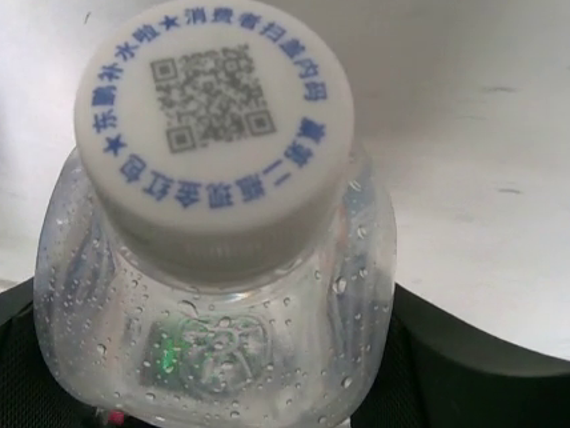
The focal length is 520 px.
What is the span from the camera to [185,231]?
74 millimetres

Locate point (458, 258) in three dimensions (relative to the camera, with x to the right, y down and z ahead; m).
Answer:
(0.078, 0.020, 0.243)

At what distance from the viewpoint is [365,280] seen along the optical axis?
0.105 m

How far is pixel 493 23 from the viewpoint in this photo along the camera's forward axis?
0.418 ft

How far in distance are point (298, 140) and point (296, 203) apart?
0.033 ft

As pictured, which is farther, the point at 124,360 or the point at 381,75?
the point at 381,75

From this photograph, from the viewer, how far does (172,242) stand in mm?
76

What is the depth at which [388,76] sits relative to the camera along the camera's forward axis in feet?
0.483

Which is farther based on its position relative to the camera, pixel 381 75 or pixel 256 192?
pixel 381 75

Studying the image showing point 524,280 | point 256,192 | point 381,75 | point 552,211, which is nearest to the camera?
point 256,192

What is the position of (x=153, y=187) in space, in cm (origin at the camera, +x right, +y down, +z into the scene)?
(-1.9, -0.4, 7.5)

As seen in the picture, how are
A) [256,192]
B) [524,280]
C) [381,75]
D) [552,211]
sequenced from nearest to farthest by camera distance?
[256,192]
[381,75]
[552,211]
[524,280]

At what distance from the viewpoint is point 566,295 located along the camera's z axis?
0.264 meters

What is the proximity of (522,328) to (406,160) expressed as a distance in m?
0.184

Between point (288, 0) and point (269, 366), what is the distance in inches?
3.42

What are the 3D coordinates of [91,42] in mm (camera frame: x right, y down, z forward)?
(-57, -50, 147)

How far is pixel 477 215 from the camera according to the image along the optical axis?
208 millimetres

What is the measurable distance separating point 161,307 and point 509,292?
22.4cm

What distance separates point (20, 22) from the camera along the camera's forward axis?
14.2 centimetres

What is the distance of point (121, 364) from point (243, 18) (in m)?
0.066

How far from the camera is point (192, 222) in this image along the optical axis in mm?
74

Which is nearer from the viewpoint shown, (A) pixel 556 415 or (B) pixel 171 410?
(A) pixel 556 415

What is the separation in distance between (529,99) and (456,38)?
0.032 meters
